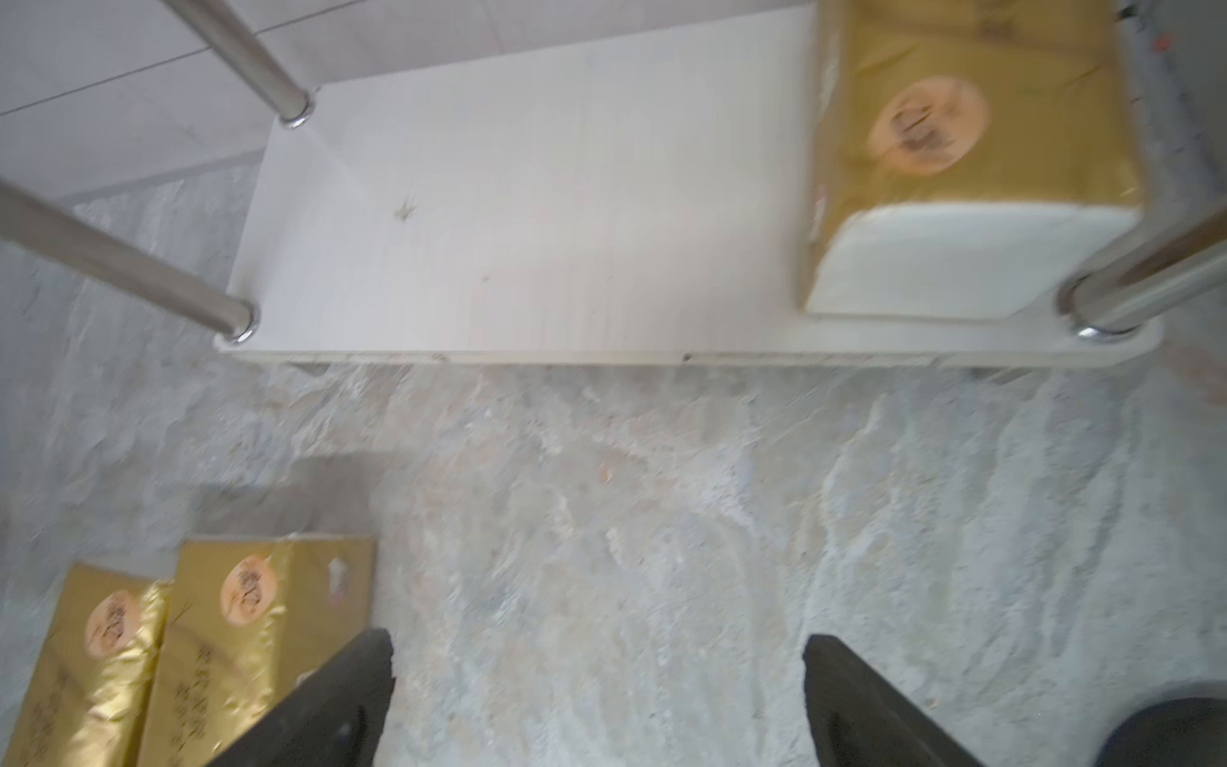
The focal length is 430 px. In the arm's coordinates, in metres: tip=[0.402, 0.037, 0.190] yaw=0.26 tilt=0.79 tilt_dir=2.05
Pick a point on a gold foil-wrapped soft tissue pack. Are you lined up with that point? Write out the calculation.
Gold foil-wrapped soft tissue pack: pixel (978, 169)
Spot straight below the gripper: (659, 586)
Error right in the image ≈ 0.114 m
Error up in the image ≈ 0.127 m
Image right, in the arm's axes = (cos(yaw), sin(yaw)) = (cos(0.26), sin(0.26)) = (0.966, 0.257)
Image up, in the arm's axes = (-sin(yaw), cos(yaw)) = (-0.257, 0.966)
Move = error right × image right + error up × image up = 0.114 × (0.966, 0.257) + 0.127 × (-0.257, 0.966) = (0.077, 0.152) m
New position = tip + move = (0.402, 0.037) + (0.077, 0.152) = (0.479, 0.189) m
Distance to move = √(0.077² + 0.152²) = 0.170 m
Lined up (within 0.02 m)? 0.170 ≥ 0.02, so no
